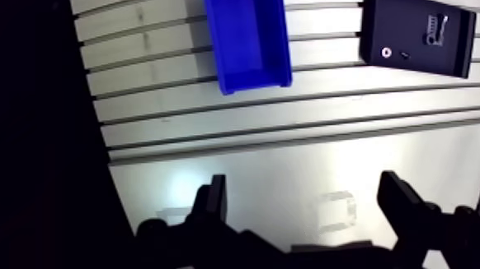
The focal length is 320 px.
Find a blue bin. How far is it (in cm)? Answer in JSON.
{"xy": [245, 33], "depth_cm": 46.9}
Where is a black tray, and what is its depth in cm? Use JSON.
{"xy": [418, 32], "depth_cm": 45.9}
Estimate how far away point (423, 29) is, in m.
0.457
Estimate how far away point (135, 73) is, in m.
0.493
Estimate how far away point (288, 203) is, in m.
0.590
